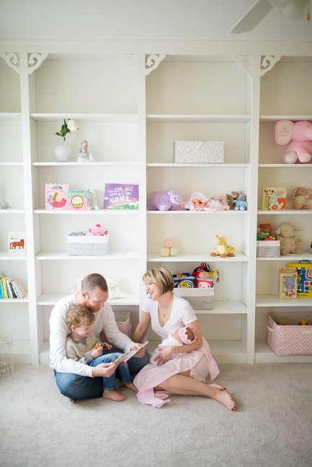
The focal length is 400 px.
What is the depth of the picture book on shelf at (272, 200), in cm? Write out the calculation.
Edge pixels: (262, 198), (286, 198)
Actual size ≈ 19.8 cm
Size in pixels = 286 − 262 = 24 px
Depth = focal length × actual size ÷ size in pixels = 400 × 19.8 ÷ 24 = 330.0 cm
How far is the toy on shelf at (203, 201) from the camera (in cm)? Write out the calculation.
Edge pixels: (183, 204), (228, 206)
Actual size ≈ 36.8 cm
Size in pixels = √((228 − 183)² + (206 − 204)²) = 45 px
Depth = focal length × actual size ÷ size in pixels = 400 × 36.8 ÷ 45 = 327.1 cm
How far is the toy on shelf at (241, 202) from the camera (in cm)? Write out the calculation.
Edge pixels: (240, 191), (240, 210)
Actual size ≈ 15.7 cm
Size in pixels = 210 − 191 = 19 px
Depth = focal length × actual size ÷ size in pixels = 400 × 15.7 ÷ 19 = 330.5 cm
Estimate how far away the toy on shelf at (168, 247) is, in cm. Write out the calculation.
Edge pixels: (160, 252), (178, 252)
Actual size ≈ 15.4 cm
Size in pixels = 178 − 160 = 18 px
Depth = focal length × actual size ÷ size in pixels = 400 × 15.4 ÷ 18 = 342.2 cm
